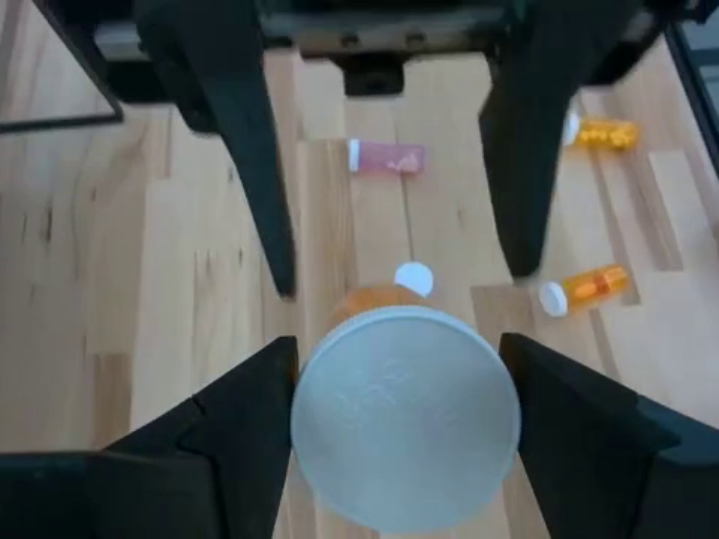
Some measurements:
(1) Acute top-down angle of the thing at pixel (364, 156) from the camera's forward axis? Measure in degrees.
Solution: 88
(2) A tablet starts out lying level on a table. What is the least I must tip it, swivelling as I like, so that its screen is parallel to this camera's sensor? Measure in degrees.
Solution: 21
